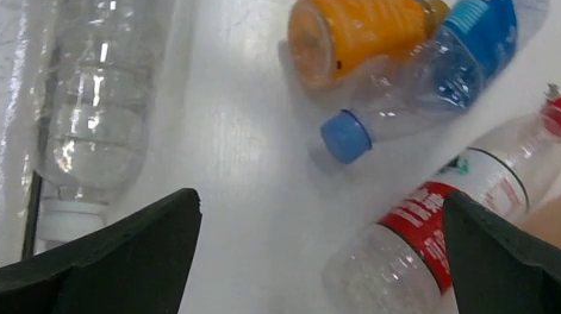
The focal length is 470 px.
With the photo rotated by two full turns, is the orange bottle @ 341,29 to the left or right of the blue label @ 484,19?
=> left
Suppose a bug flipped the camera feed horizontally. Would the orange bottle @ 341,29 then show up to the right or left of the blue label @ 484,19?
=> right
